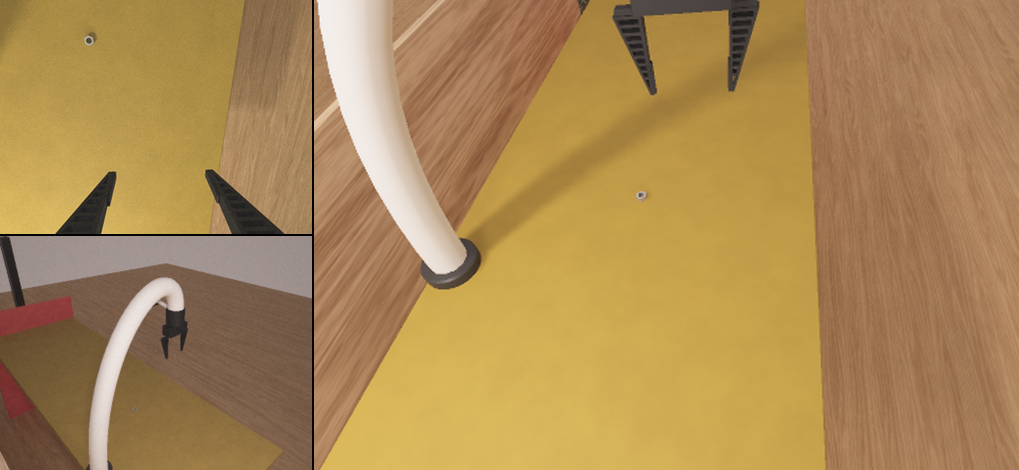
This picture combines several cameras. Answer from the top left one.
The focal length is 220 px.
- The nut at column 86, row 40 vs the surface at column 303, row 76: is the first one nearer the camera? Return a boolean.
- True
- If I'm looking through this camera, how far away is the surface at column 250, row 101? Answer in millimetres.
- Roughly 1178 millimetres.
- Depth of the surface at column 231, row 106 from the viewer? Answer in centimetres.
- Roughly 118.1 centimetres.
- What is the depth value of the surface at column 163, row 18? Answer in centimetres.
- Roughly 41.6 centimetres.
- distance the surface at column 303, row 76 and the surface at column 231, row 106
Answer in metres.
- Roughly 0.393 metres.
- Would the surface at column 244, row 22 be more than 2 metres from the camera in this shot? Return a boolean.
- False
